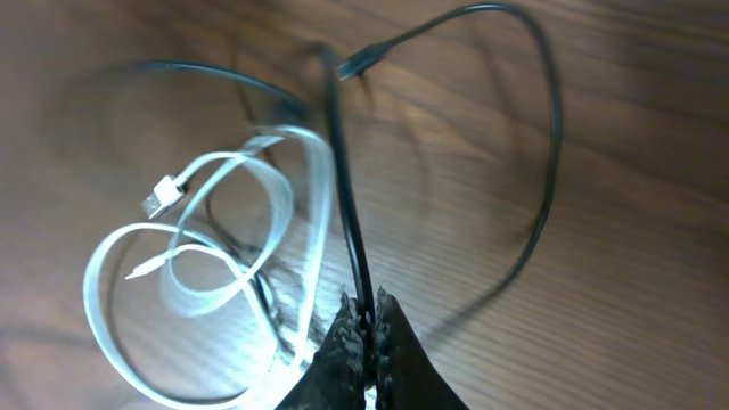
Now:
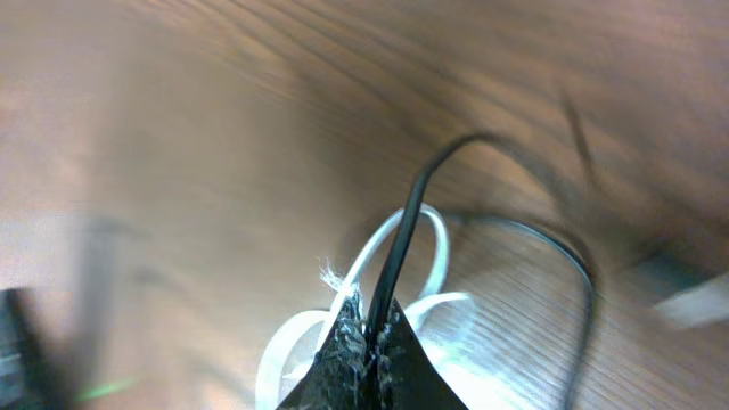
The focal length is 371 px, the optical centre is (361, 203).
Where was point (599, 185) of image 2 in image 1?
[332, 78]
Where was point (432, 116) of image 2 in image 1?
[204, 36]
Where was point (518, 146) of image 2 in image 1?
[275, 55]
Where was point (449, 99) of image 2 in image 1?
[216, 20]
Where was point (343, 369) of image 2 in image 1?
on the gripper
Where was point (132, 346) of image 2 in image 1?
out of view
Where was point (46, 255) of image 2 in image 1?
out of view
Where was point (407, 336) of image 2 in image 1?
on the gripper
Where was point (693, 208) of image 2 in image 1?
[386, 86]
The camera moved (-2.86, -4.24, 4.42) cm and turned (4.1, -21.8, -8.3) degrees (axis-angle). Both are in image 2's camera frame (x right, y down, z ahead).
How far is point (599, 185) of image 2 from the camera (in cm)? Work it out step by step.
In image 1: (332, 78)
Lens distortion: small
Without the rotation = (332, 78) rotated by (-4.1, 21.8, 8.3) degrees = (493, 109)
Parallax in x = 493 - 599 = -106 px
Pixels from centre = 493 - 361 = 132 px
Depth = (focal length · move right - pixels from centre · move ahead) / parallax = (371 · (-2.86) - 132 · 4.42) / (-106) = (-1061.06 - 583.44) / (-106) = -1644.5 / (-106) = 15.5 cm
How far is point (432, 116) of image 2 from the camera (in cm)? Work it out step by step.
In image 1: (204, 36)
Lens distortion: small
Without the rotation = (204, 36) rotated by (-4.1, 21.8, 8.3) degrees = (376, 68)
Parallax in x = 376 - 432 = -56 px
Pixels from centre = 376 - 361 = 15 px
Depth = (focal length · move right - pixels from centre · move ahead) / parallax = (371 · (-2.86) - 15 · 4.42) / (-56) = (-1061.06 - 66.3) / (-56) = -1127.36 / (-56) = 20.1 cm
